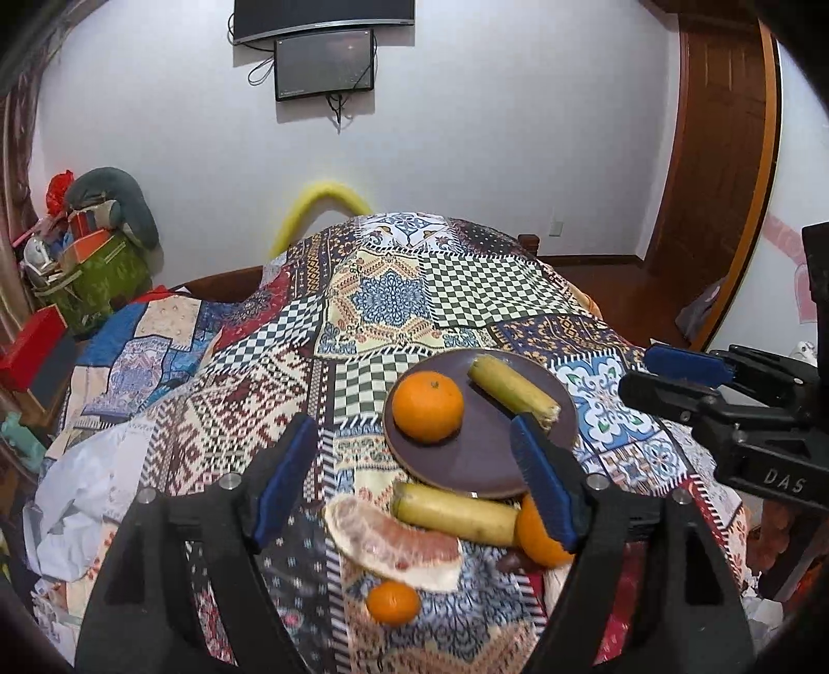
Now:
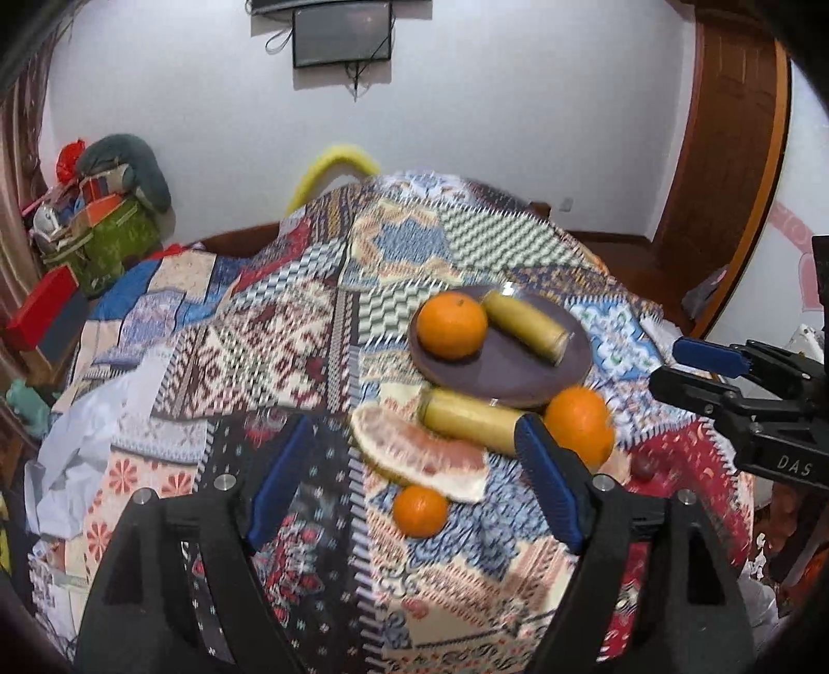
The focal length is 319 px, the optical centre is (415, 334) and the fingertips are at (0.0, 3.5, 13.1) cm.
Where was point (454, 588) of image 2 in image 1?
[426, 669]
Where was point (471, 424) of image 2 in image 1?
[446, 518]
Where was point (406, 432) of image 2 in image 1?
[381, 526]
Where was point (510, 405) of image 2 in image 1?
[487, 497]
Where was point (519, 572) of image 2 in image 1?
[490, 654]
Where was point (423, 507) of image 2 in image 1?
[396, 599]
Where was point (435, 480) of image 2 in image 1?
[408, 575]
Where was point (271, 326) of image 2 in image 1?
[246, 406]
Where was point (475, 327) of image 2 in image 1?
[451, 409]
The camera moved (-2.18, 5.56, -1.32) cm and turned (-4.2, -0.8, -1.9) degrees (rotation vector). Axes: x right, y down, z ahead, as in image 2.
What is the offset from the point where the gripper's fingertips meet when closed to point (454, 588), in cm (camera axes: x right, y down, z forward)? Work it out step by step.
Same point in image 1: (426, 669)
Lens distortion: too large to triangulate
Depth by eye ≈ 15.0 cm
Right of the camera ≈ 2.4 cm
Down from the camera ≈ 15.7 cm
Offset = (right, down, depth) − fingertips = (2.4, 15.7, 15.0) − (0.0, 3.5, 13.1) = (2.4, 12.2, 1.9) cm
Is that point where the fingertips would close? no
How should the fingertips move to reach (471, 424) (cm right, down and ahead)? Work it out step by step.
Same point in image 1: (446, 518)
Lens distortion: too large to triangulate
Depth by eye ≈ 23.3 cm
Right of the camera ≈ 4.3 cm
Down from the camera ≈ 6.8 cm
Offset = (right, down, depth) − fingertips = (4.3, 6.8, 23.3) − (0.0, 3.5, 13.1) = (4.3, 3.3, 10.2) cm
Is that point where the fingertips would close? no
